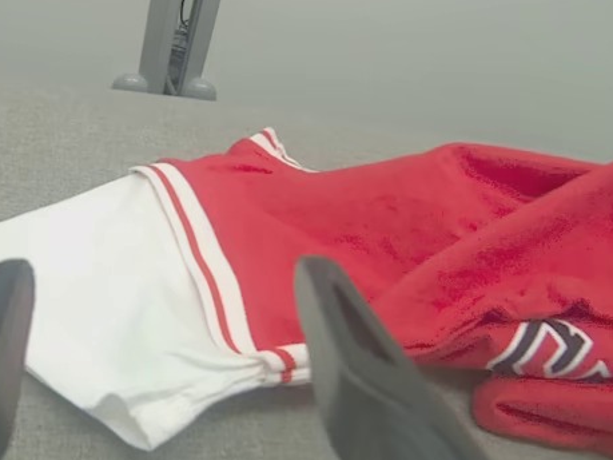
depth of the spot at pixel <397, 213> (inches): 11.5
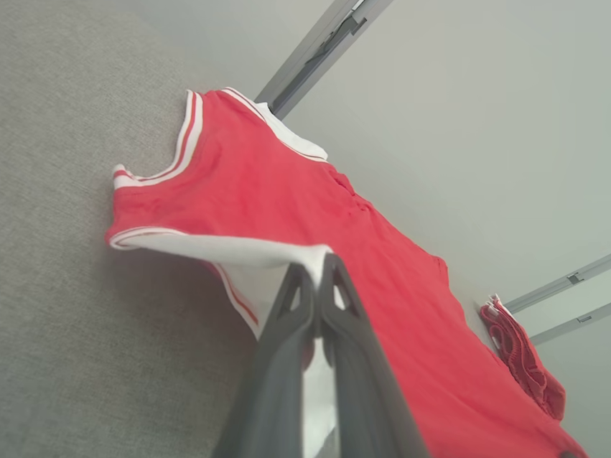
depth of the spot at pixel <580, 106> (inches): 28.0
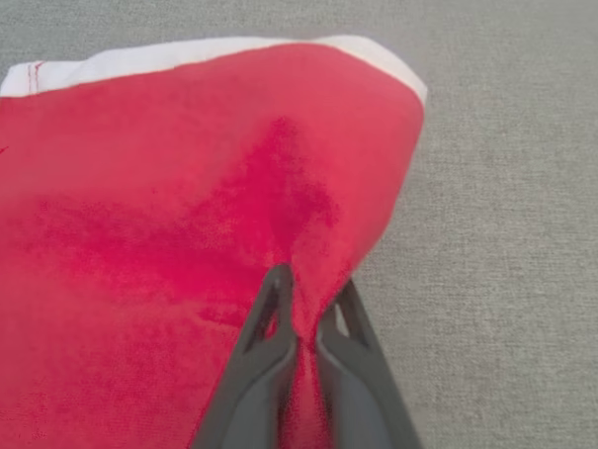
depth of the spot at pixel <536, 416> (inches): 6.7
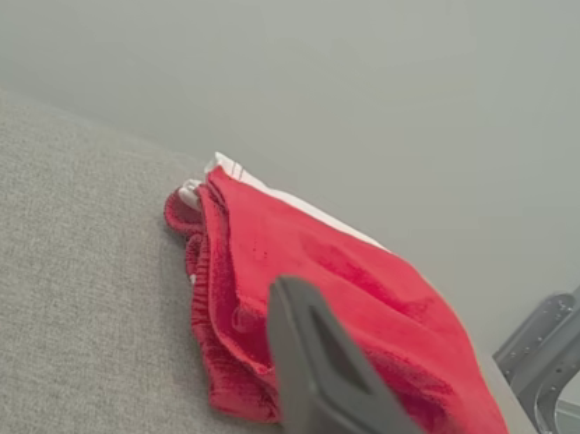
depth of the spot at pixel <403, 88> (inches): 29.6
